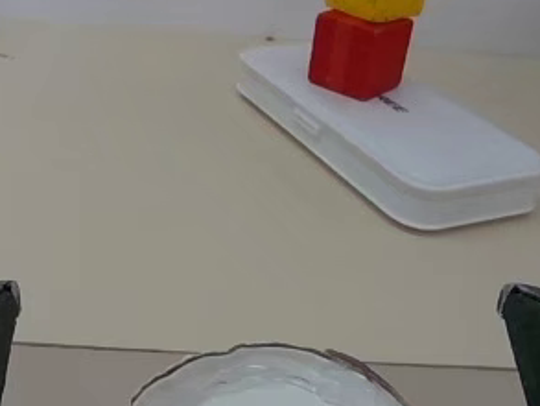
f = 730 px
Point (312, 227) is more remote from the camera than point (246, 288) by 5 centimeters.
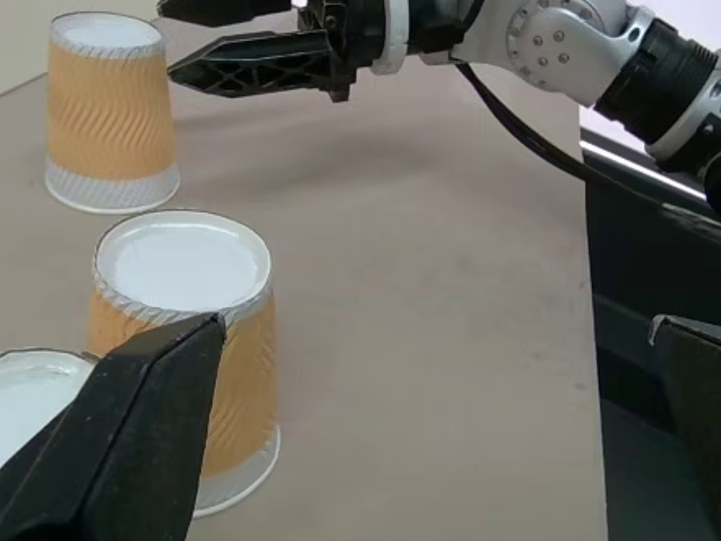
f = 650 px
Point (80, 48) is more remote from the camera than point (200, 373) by 21 centimeters.
